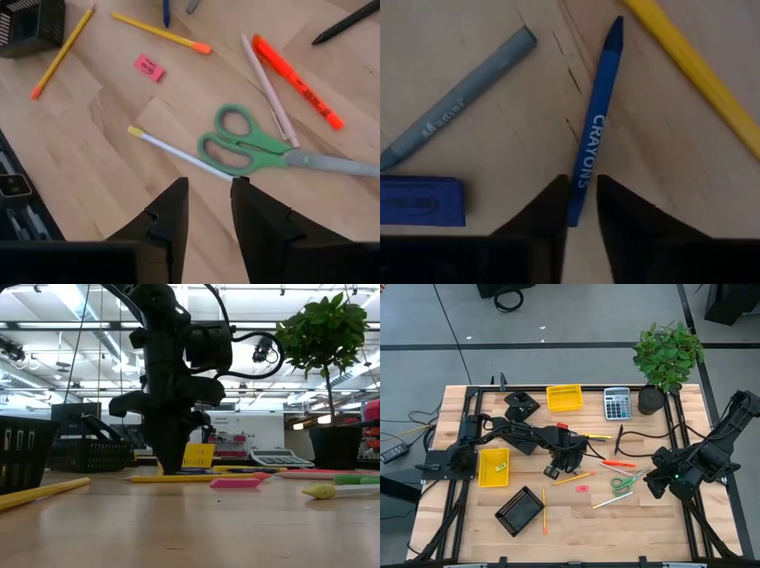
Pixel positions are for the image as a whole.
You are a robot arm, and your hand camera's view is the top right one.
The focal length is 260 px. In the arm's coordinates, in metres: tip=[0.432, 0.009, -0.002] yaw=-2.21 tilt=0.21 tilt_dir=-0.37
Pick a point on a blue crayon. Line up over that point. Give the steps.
Blue crayon: pixel (592, 141)
Where the gripper would land: (587, 188)
Error right in the picture ≈ 0.001 m
Error up in the picture ≈ 0.021 m
Picture right, in the arm's axes = (cos(yaw), sin(yaw)) = (cos(-2.21), sin(-2.21)) = (-0.597, -0.803)
Picture up, in the arm's axes = (-sin(yaw), cos(yaw)) = (0.803, -0.597)
Move = error right × picture right + error up × picture up = 0.001 × (-0.597, -0.803) + 0.021 × (0.803, -0.597) = (0.016, -0.013) m
New position = tip + move = (0.432, 0.009) + (0.016, -0.013) = (0.448, -0.004) m
Distance to move = √(0.016² + (-0.013)²) = 0.021 m
Lined up before moving (within 0.02 m)? 0.021 ≥ 0.02, so no
